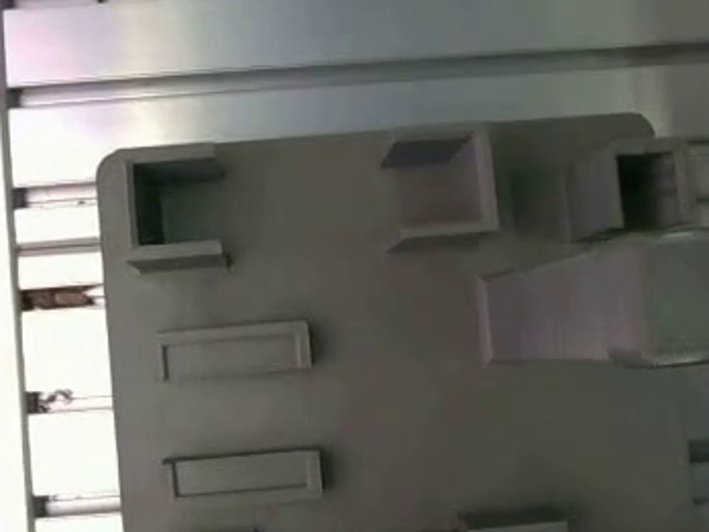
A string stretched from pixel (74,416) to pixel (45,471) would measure 2.4 centimetres.
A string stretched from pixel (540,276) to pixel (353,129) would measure 10.6 centimetres.
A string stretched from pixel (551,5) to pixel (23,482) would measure 28.0 centimetres.
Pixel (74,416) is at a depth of 29.9 centimetres.
